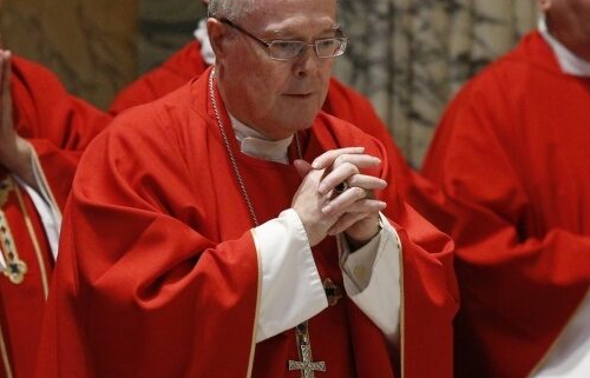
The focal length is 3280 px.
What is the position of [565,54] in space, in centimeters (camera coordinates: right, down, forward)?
(97, -48, 1174)

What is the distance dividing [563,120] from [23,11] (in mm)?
2634

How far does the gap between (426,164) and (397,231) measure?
3.88m

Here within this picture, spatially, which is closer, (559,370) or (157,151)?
(157,151)

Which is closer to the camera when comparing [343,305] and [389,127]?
[343,305]

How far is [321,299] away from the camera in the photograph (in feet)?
25.5

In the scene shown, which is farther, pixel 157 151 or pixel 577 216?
pixel 577 216

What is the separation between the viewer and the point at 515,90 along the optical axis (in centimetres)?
1153

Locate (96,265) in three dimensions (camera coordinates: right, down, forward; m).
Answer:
(-0.47, 0.18, 7.74)

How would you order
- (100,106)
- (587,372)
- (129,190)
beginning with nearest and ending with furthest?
(129,190)
(587,372)
(100,106)

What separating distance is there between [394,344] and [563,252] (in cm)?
271

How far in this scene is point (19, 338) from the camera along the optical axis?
32.3 ft

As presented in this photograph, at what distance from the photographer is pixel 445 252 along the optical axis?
837cm

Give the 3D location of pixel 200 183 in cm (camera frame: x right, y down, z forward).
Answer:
(-23, -1, 805)

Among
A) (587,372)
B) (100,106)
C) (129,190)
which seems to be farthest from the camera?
(100,106)

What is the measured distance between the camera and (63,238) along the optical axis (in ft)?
26.9

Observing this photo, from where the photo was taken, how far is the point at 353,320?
8067mm

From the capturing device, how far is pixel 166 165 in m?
8.02

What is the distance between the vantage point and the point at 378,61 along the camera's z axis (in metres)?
13.8

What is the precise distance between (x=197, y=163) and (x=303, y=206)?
41 cm

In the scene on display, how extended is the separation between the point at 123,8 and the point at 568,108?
2.67m

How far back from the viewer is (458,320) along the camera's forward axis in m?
11.2

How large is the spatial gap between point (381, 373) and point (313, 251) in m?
0.37
